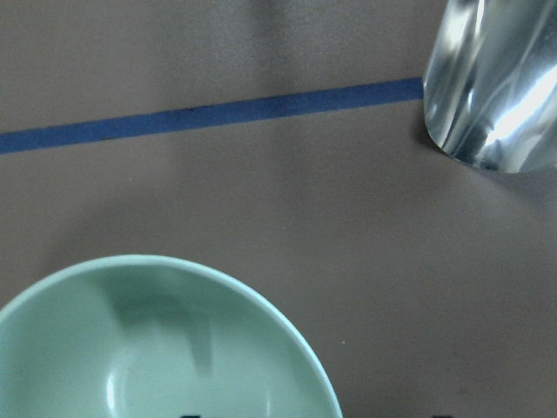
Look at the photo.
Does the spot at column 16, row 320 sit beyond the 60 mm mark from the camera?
yes
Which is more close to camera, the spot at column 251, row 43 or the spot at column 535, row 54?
the spot at column 535, row 54
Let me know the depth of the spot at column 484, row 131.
172 mm
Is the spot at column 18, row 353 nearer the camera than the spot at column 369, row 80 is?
yes
